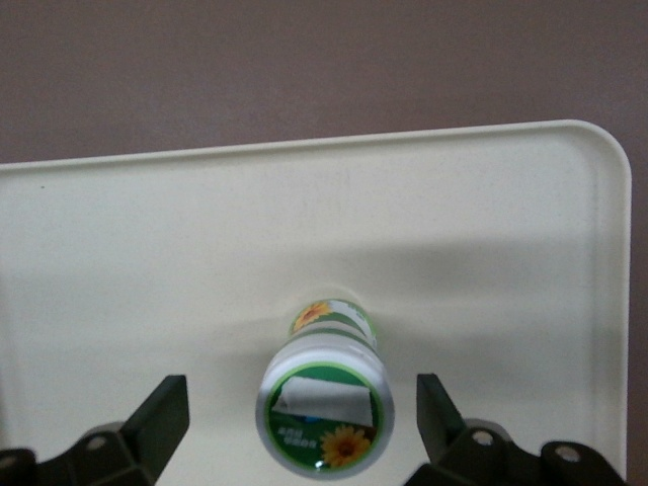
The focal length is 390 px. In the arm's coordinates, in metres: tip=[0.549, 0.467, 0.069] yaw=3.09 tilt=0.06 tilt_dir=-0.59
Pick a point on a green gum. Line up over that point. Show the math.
Green gum: pixel (325, 404)
Going straight down, the gripper lands at: (304, 377)
Error right in the image ≈ 0.008 m
Error up in the image ≈ -0.006 m
Image right, in the arm's axes = (cos(yaw), sin(yaw)) = (cos(3.09), sin(3.09)) = (-0.999, 0.052)
Image up, in the arm's axes = (-sin(yaw), cos(yaw)) = (-0.052, -0.999)
Move = error right × image right + error up × image up = 0.008 × (-0.999, 0.052) + (-0.006) × (-0.052, -0.999) = (-0.008, 0.006) m
New position = tip + move = (0.549, 0.467) + (-0.008, 0.006) = (0.541, 0.473) m
Length of the move = √((-0.008)² + 0.006²) = 0.010 m
Lined up before moving (within 0.02 m)? 0.010 < 0.02, so yes
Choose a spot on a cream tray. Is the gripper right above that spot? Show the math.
Cream tray: pixel (152, 253)
Going straight down, the gripper lands at: (304, 377)
Error right in the image ≈ -0.099 m
Error up in the image ≈ 0.042 m
Image right, in the arm's axes = (cos(yaw), sin(yaw)) = (cos(3.09), sin(3.09)) = (-0.999, 0.052)
Image up, in the arm's axes = (-sin(yaw), cos(yaw)) = (-0.052, -0.999)
Move = error right × image right + error up × image up = -0.099 × (-0.999, 0.052) + 0.042 × (-0.052, -0.999) = (0.097, -0.047) m
New position = tip + move = (0.549, 0.467) + (0.097, -0.047) = (0.646, 0.420) m
Length of the move = √(0.097² + (-0.047)²) = 0.108 m
Lined up (within 0.02 m)? 0.108 ≥ 0.02, so no
